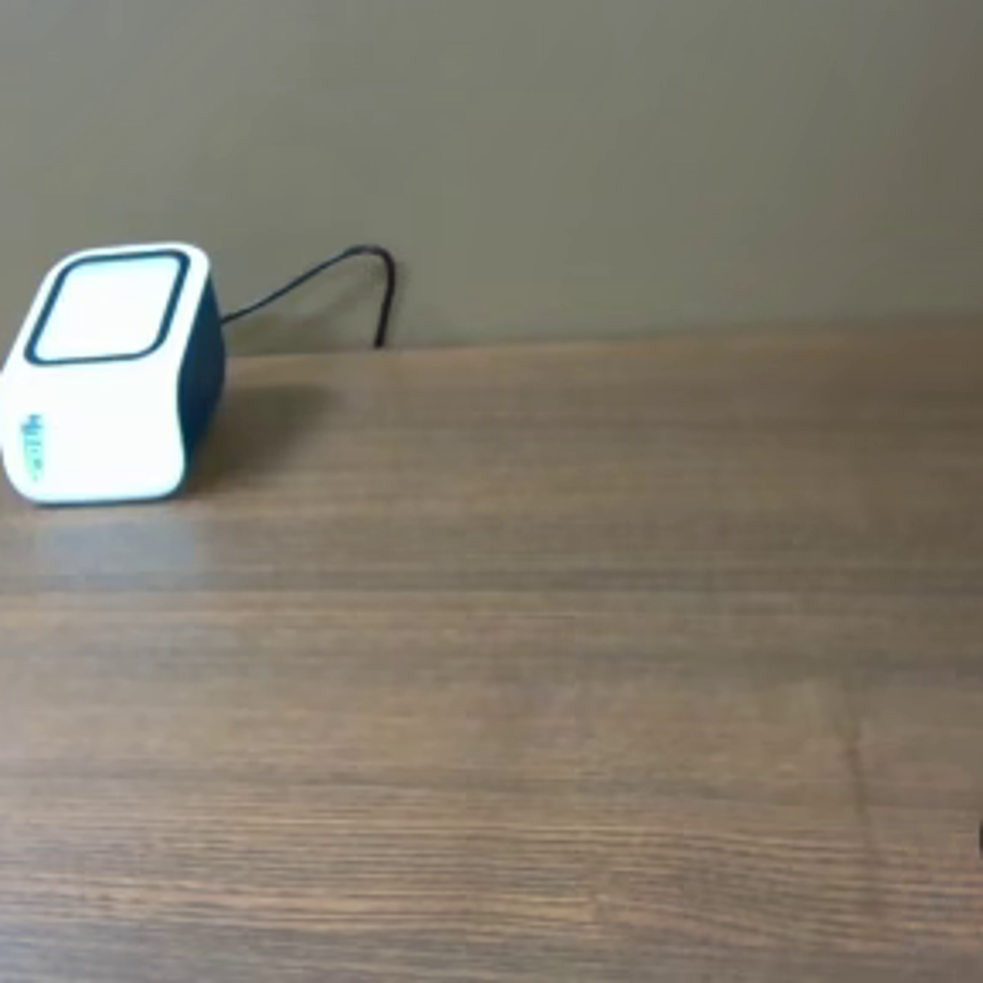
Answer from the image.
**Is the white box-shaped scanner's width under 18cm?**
Yes.

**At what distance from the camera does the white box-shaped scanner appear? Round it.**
50cm.

